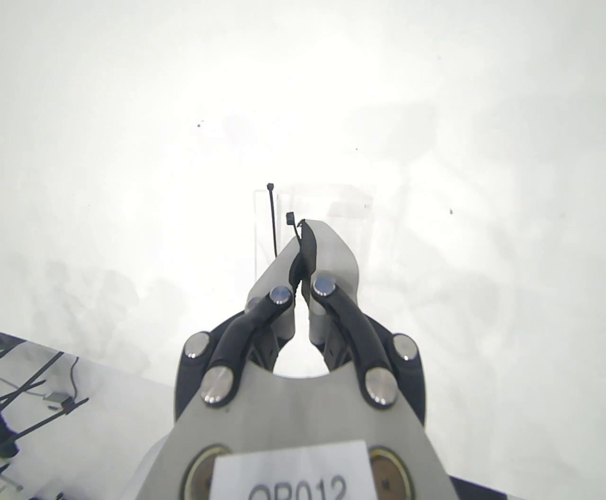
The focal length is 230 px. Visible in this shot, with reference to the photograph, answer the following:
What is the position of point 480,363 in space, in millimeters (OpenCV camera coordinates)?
(162, 116, 200)

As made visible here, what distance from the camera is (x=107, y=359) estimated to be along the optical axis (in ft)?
1.134

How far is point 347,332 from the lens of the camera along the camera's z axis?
6.8cm

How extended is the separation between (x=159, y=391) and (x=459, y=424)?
7.193ft

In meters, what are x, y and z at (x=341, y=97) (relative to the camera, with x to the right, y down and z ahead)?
(0.027, -0.115, 0.171)

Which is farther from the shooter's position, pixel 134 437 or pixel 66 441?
pixel 66 441

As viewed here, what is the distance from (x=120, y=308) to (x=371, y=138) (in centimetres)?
39.9

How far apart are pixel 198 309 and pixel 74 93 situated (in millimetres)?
283

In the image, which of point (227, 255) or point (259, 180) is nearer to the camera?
point (259, 180)

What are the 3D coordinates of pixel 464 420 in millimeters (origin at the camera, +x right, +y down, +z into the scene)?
(159, 185, 216)

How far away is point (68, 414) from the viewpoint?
2.063 metres

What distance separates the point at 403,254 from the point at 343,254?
121 mm

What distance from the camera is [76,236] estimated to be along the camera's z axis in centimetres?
29.1

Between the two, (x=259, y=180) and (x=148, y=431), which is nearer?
(x=259, y=180)

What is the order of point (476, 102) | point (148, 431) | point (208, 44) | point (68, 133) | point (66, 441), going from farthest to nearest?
point (66, 441), point (148, 431), point (68, 133), point (208, 44), point (476, 102)

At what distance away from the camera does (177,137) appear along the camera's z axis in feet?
0.706

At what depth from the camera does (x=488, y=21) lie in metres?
0.138

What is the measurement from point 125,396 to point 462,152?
8.884 feet

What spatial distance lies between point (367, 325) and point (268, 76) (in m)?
0.207

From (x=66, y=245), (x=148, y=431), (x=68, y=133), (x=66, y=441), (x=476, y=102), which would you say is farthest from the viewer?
(x=66, y=441)

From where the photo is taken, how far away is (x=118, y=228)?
268 mm

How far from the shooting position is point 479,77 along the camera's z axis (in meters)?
0.147

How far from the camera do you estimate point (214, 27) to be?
0.178 meters
